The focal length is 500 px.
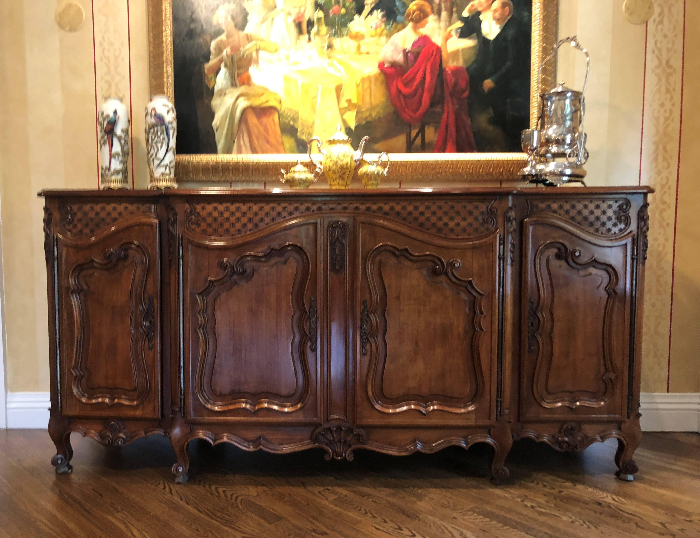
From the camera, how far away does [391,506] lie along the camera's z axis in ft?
5.64

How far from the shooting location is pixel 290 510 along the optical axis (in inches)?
66.6

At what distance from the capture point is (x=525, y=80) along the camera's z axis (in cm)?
231

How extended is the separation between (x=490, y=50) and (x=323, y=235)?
127 cm

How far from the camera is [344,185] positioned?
2092mm

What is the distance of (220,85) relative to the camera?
2.34 m

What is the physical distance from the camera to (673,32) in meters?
2.32

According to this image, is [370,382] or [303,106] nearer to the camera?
[370,382]

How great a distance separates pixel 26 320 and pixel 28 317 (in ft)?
0.06

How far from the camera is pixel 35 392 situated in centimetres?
249

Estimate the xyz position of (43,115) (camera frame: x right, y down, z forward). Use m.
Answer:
(-1.48, -0.74, 2.39)

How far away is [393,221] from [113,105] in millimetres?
1380

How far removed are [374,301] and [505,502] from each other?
0.84 meters

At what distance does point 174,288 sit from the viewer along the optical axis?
182 cm

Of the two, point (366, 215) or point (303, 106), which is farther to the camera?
point (303, 106)

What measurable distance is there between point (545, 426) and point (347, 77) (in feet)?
5.70

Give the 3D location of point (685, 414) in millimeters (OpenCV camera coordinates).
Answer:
(1645, 715, 2428)

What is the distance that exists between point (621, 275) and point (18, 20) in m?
2.90

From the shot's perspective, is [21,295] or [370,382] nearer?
[370,382]

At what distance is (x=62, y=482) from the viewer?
6.20ft

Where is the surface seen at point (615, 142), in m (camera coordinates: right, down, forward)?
(1.27, -0.61, 2.36)
